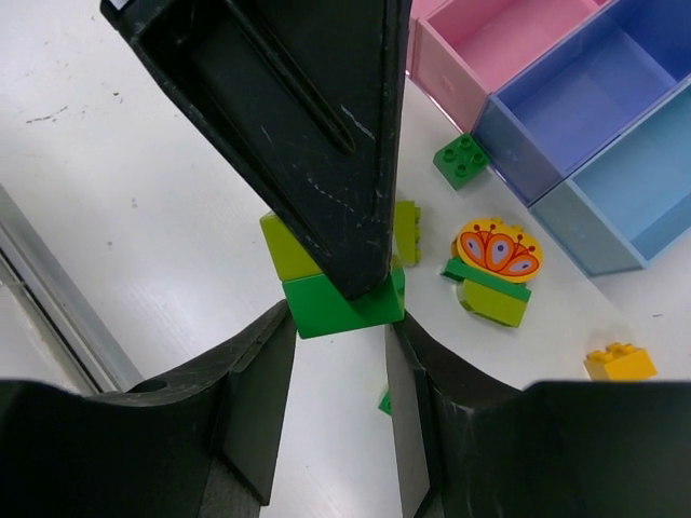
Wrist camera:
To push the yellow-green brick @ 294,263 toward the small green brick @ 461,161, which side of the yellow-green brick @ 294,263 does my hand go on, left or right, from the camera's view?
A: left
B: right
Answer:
A: left
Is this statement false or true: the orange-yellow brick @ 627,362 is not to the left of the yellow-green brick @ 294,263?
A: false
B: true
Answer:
B: true
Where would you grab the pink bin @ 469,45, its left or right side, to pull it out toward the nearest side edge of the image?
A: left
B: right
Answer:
B: right
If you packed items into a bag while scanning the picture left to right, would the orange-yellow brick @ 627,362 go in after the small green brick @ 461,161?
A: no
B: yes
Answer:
B: yes
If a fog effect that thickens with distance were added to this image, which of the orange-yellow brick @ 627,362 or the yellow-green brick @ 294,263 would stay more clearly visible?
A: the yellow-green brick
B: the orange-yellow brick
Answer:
A: the yellow-green brick
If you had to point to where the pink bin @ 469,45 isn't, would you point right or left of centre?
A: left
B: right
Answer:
A: left
